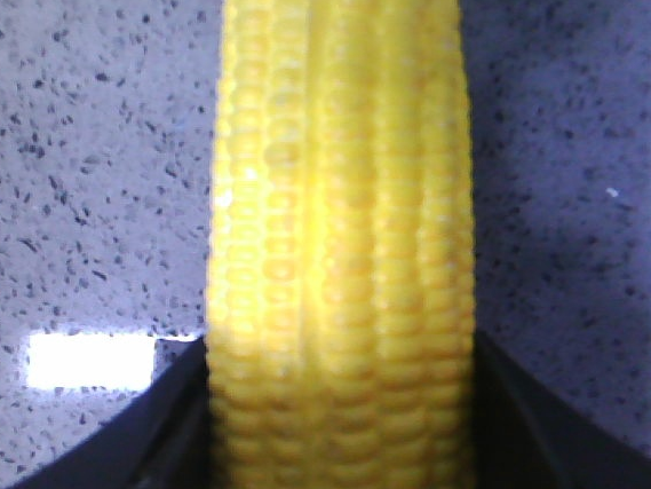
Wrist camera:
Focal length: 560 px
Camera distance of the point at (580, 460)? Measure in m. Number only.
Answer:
0.067
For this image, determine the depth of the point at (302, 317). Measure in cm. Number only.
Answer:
8.1
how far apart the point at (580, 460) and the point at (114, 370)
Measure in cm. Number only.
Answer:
10.9
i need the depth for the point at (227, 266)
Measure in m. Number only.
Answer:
0.086
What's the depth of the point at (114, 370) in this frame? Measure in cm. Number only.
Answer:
14.0
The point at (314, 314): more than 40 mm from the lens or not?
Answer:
yes
